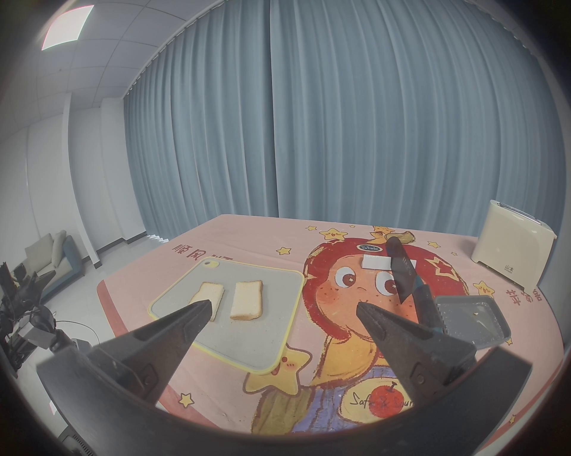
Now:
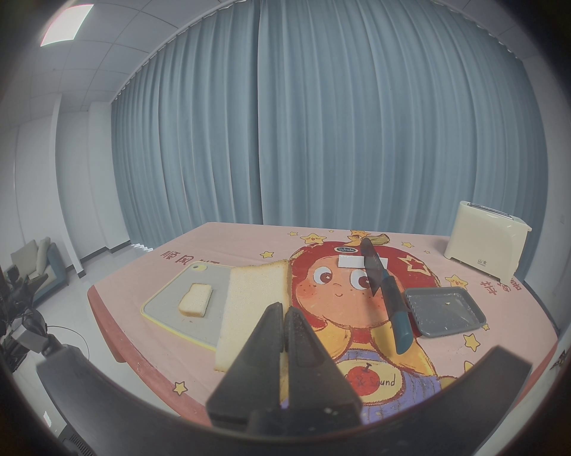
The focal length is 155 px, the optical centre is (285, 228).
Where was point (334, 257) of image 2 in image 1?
[357, 257]
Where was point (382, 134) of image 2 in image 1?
[405, 124]
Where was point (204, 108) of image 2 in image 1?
[217, 99]
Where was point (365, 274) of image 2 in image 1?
[391, 278]
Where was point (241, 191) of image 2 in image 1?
[256, 183]
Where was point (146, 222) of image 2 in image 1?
[162, 214]
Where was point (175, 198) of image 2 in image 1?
[190, 190]
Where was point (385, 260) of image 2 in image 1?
[414, 262]
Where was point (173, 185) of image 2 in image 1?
[188, 177]
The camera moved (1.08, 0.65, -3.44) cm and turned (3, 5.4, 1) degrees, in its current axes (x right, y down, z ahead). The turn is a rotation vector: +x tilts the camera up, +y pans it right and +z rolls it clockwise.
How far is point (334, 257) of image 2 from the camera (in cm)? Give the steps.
Match in image 1: (357, 257)
Lens distortion: small
With the camera's turn undone = (357, 257) rotated by (-3, -5.4, -1) degrees = (341, 263)
Parallax in x = 341 - 334 = 7 px, too small to triangulate
Depth: about 38.0 cm
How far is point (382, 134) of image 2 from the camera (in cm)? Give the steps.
Match in image 1: (405, 124)
Lens distortion: too large to triangulate
Depth: about 74.6 cm
